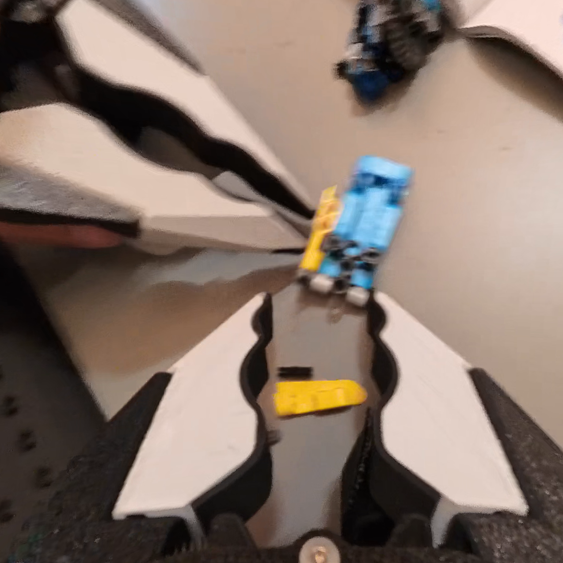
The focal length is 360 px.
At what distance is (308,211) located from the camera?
0.520ft

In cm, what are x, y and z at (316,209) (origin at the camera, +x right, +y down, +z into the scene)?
(1.7, -3.0, 15.9)

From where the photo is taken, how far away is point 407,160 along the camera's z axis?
16.6 cm

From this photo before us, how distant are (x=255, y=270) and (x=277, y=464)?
9.2 centimetres

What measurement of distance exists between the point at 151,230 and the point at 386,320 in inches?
3.24

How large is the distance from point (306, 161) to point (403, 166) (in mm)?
53

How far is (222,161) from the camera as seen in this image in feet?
0.502

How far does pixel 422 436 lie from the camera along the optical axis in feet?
0.221

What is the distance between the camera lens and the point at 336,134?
183 millimetres

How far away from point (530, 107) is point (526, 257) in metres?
0.066

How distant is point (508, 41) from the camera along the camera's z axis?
162 millimetres

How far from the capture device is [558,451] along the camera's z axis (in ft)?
0.198

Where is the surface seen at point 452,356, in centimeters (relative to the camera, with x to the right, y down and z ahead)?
(4.7, 2.1, 9.0)

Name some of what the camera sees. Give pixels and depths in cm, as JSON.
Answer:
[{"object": "black pin", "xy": [293, 371], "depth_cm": 15.4}, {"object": "assembly", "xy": [374, 205], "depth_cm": 15.1}]

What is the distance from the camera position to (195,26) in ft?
0.784
